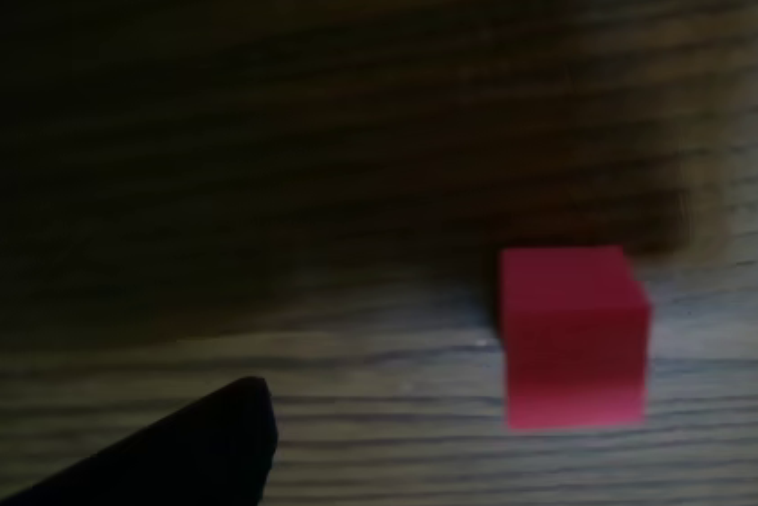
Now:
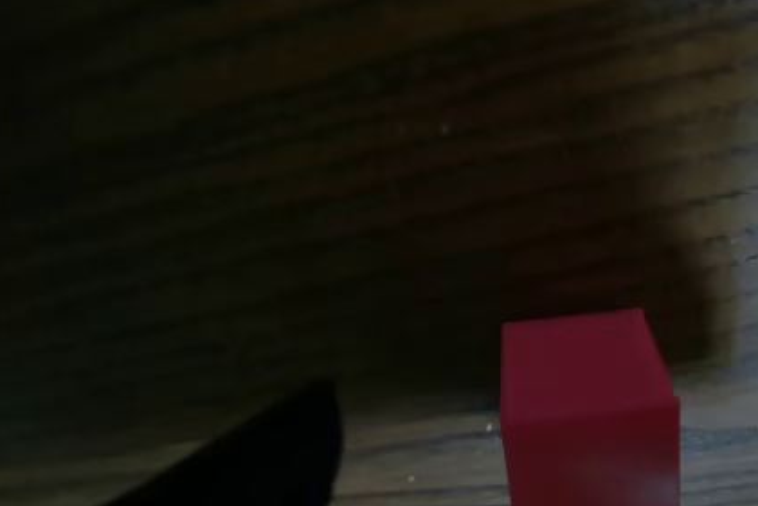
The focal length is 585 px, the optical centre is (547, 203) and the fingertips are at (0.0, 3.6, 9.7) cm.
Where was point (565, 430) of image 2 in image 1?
[558, 320]
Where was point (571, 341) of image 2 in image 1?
[561, 262]
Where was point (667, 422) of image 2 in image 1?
[639, 324]
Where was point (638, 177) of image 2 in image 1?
[624, 128]
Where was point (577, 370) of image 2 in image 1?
[566, 280]
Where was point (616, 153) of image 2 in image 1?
[610, 107]
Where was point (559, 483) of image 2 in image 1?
[548, 365]
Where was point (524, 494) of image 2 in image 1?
[521, 374]
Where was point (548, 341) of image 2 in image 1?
[541, 261]
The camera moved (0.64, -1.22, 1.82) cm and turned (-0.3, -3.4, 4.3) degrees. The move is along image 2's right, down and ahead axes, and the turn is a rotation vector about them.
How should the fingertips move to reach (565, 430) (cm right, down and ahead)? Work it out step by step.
Same point in image 1: (558, 320)
Lens distortion: small
Without the rotation = (558, 320) rotated by (0.3, 3.4, -4.3) degrees = (601, 315)
Shift in y = 315 − 430 = -115 px
Pixels from centre = 315 − 203 = 112 px
Depth = (focal length × move down − pixels from centre × move ahead) / shift = (585 × (-1.22) − 112 × 1.82) / (-115) = (-713.7 − 203.84) / (-115) = -917.54 / (-115) = 8.0 cm
Right of the camera = (x − centre x) × depth / focal length = (565 − 547) × 8.0 / 585 = 0.2 cm
Down from the camera = (y − centre y) × depth / focal length = (430 − 203) × 8.0 / 585 = 3.1 cm
From the fingertips = (right, down, depth) − fingertips = (0.2, 3.1, 8.0) − (0.0, 3.6, 9.7) = (0.2, -0.5, -1.7) cm
If I closed now, would that point be between the fingertips? maybe
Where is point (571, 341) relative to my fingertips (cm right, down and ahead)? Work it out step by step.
Same point in image 1: (561, 262)
Lens distortion: small
Without the rotation = (561, 262) rotated by (0.3, 3.4, -4.3) degrees = (600, 257)
Shift in y = 257 − 341 = -84 px
Pixels from centre = 257 − 203 = 54 px
Depth = (focal length × move down − pixels from centre × move ahead) / shift = (585 × (-1.22) − 54 × 1.82) / (-84) = (-713.7 − 98.28) / (-84) = -811.98 / (-84) = 9.7 cm
Right of the camera = (x − centre x) × depth / focal length = (571 − 547) × 9.7 / 585 = 0.4 cm
Down from the camera = (y − centre y) × depth / focal length = (341 − 203) × 9.7 / 585 = 2.3 cm
From the fingertips = (right, down, depth) − fingertips = (0.4, 2.3, 9.7) − (0.0, 3.6, 9.7) = (0.4, -1.3, 0.0) cm
If I closed now, would that point be between the fingertips? maybe
